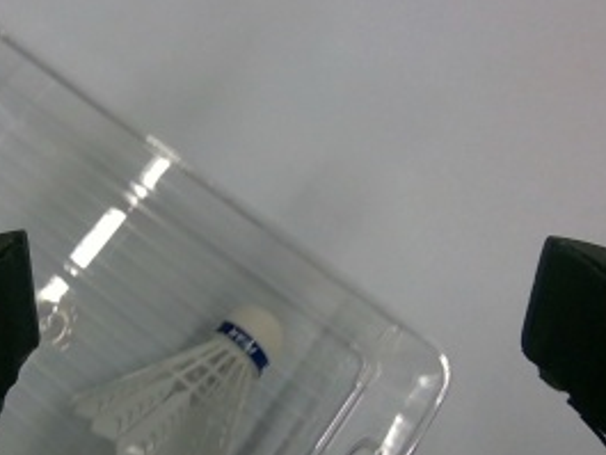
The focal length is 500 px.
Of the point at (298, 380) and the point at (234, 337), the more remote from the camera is the point at (298, 380).
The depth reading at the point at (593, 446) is 23 cm.
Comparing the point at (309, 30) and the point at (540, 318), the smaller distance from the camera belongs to the point at (540, 318).
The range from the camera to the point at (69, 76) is 23 cm.
